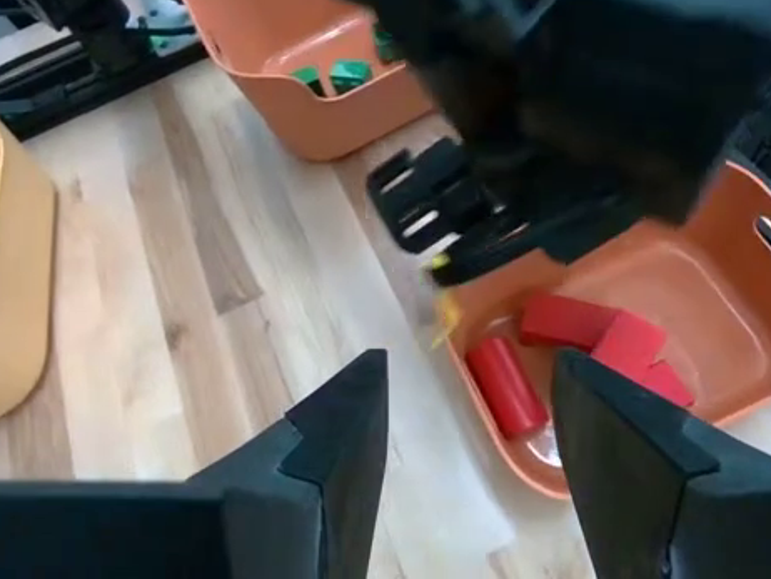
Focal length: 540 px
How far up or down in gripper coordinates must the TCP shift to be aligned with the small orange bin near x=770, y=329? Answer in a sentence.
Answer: The TCP, moving up or down in gripper coordinates to center on the small orange bin near x=770, y=329, needs to go 90 millimetres down.
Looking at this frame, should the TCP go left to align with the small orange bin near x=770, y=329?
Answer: No.
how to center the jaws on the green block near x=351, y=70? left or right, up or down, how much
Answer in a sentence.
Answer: Before approaching the green block near x=351, y=70, the arm must first move 65 millimetres to the left and 63 millimetres up.
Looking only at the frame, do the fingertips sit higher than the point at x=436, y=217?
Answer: No.
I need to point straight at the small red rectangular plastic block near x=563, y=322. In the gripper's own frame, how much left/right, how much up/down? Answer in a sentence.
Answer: In the tool frame, pointing the fingers straight at the small red rectangular plastic block near x=563, y=322 calls for a shift of 85 millimetres to the right and 90 millimetres down.
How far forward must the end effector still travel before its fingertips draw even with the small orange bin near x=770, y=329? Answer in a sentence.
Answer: The forward offset of the small orange bin near x=770, y=329 from the gripper's fingertips along the gripper's pointing direction is 210 millimetres.
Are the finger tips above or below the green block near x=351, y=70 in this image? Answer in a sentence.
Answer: The finger tips appear below the green block near x=351, y=70 in the image.
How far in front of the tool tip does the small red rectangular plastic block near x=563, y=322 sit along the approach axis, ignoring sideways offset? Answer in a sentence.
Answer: Ignoring sideways offset, the small red rectangular plastic block near x=563, y=322 is ahead of the fingertips along the tool axis by 218 millimetres.
